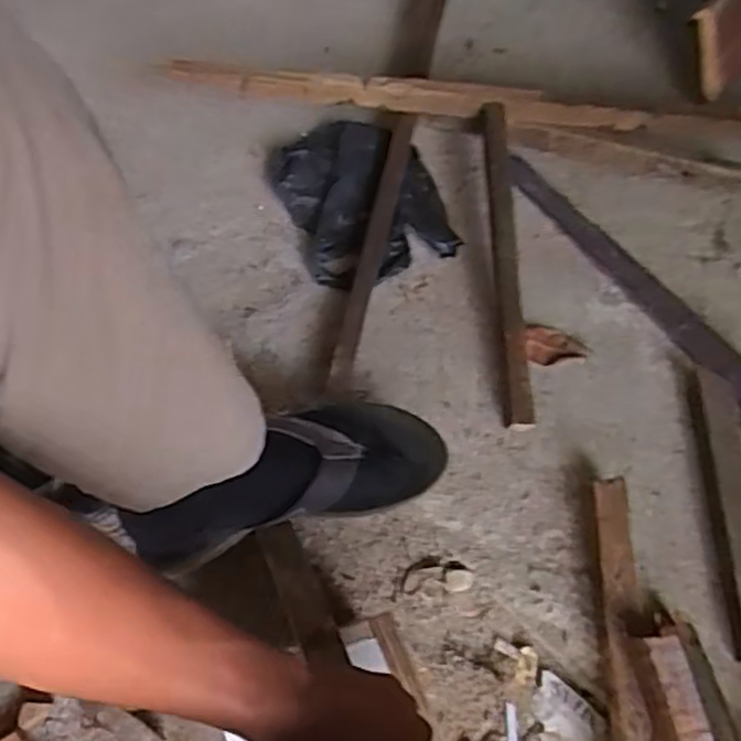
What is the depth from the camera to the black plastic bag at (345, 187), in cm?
80.6
